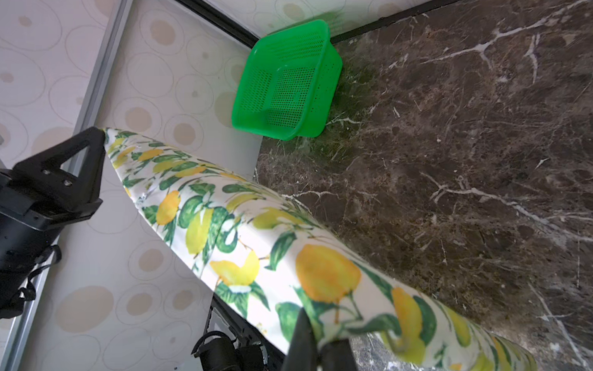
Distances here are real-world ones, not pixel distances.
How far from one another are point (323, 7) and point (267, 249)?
0.67 meters

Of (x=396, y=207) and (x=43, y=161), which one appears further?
(x=396, y=207)

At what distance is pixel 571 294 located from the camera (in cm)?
26.8

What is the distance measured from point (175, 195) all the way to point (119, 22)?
2.199ft

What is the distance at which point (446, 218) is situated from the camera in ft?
1.25

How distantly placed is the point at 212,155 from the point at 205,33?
33.1cm

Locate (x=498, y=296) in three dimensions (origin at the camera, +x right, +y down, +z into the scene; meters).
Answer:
(0.259, 0.132, 0.318)

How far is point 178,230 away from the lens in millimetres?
152

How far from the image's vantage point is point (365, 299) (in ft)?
0.29

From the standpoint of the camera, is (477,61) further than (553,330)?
Yes

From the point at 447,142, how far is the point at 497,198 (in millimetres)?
109

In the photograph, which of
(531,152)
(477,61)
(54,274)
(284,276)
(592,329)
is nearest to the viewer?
(284,276)

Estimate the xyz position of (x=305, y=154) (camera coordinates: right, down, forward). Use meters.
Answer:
(0.027, -0.076, 0.664)

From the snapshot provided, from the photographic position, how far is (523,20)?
34.0 cm

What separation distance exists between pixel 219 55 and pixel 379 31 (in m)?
0.49

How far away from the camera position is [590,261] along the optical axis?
0.853 feet

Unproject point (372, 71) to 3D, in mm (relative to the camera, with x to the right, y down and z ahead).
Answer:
(166, -233, 544)

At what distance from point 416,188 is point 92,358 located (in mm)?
854

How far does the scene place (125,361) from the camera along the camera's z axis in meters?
0.76

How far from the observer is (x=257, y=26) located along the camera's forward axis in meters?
0.77

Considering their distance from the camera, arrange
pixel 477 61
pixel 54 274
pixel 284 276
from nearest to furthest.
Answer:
pixel 284 276
pixel 477 61
pixel 54 274

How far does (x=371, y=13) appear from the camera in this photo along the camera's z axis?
0.58 metres
